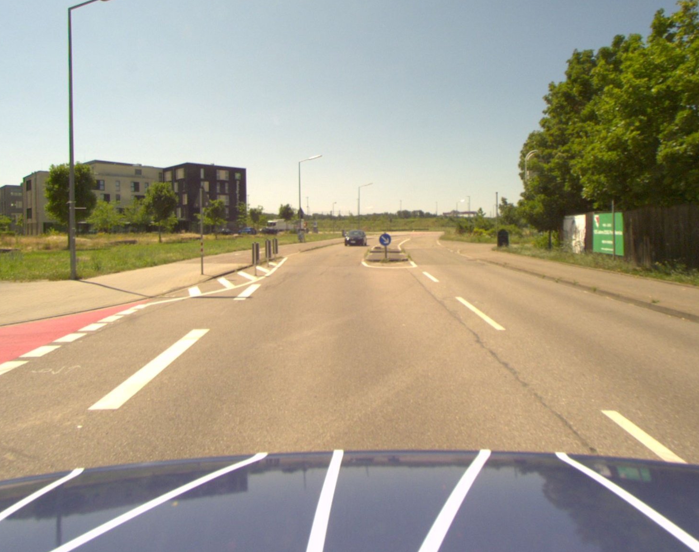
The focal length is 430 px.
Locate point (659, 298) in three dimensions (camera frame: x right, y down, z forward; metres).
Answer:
(6.40, 0.44, 9.22)

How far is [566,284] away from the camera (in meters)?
11.9

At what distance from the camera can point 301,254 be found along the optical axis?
27078 millimetres

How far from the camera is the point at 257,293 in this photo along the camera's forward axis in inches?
453

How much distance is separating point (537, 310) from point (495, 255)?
1468 centimetres

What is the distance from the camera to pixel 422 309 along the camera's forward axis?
879 centimetres

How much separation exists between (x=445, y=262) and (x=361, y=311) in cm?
1165

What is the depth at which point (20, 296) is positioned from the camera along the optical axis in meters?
10.8

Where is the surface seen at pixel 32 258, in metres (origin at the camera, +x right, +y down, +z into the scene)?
(-17.67, -1.02, 23.73)

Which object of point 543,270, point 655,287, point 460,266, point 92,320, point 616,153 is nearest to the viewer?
point 92,320

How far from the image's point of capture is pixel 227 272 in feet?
52.3

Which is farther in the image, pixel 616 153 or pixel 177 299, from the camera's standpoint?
pixel 616 153

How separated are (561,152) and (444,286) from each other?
38.7 feet

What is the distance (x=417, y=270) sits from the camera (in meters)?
16.2

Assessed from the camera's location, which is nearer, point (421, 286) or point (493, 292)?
point (493, 292)

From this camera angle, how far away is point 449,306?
9.06 meters

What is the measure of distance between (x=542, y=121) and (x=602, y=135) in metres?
10.8

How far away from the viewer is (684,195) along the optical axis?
1197cm

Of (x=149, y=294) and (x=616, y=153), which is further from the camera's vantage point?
(x=616, y=153)

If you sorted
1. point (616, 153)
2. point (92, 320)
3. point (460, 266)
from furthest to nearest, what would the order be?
point (460, 266)
point (616, 153)
point (92, 320)

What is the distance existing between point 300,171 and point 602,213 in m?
31.5

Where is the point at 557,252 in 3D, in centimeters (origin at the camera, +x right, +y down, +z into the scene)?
(927, -114, 1962)

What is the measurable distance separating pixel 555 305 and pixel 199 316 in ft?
23.9
